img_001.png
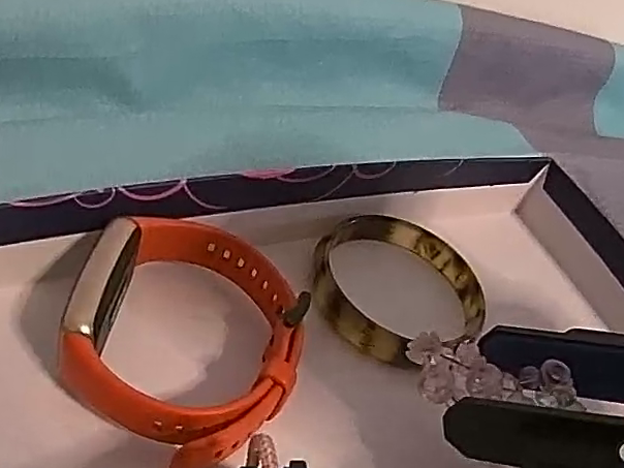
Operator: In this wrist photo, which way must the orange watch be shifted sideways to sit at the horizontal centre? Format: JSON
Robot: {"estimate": "right"}
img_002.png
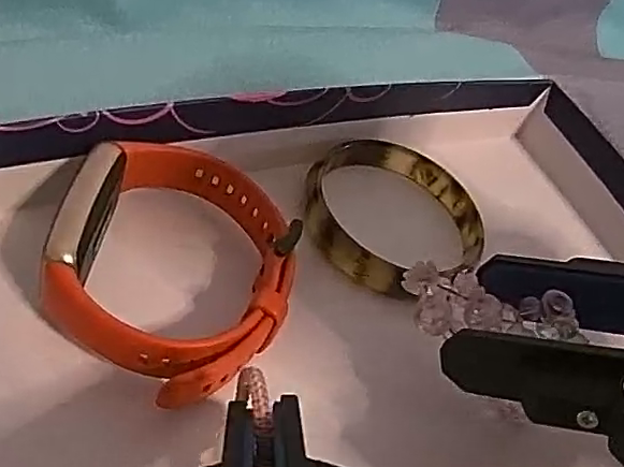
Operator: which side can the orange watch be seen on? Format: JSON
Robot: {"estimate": "left"}
